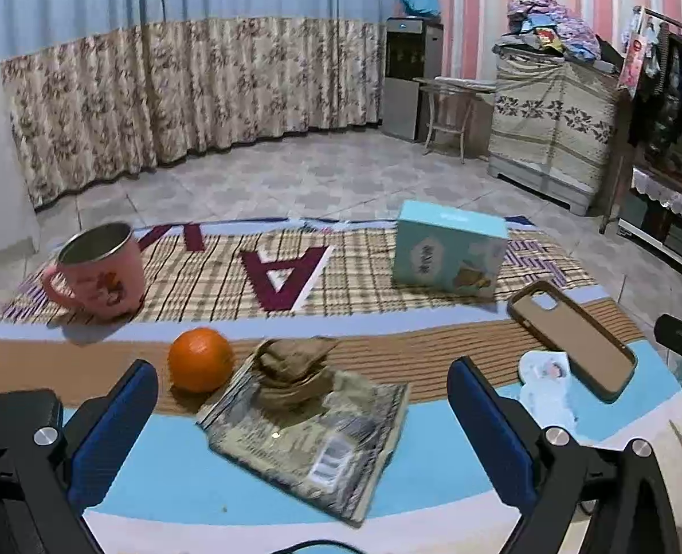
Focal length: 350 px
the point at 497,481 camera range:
0.072 m
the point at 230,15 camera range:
1.772 m
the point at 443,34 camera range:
2.321 m
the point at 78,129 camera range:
1.520 m
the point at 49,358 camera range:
0.228 m
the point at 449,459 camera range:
0.202 m
